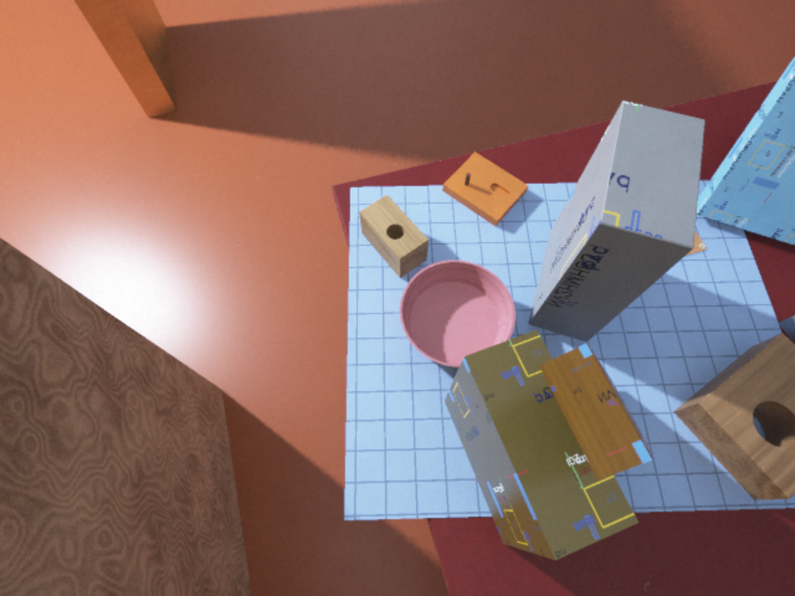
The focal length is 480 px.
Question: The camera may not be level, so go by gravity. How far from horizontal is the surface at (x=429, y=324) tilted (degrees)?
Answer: 0

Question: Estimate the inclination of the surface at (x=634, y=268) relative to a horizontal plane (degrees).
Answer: 90

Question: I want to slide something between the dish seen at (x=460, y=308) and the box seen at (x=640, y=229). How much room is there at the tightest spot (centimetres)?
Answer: 2

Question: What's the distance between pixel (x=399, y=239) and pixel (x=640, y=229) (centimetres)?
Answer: 21

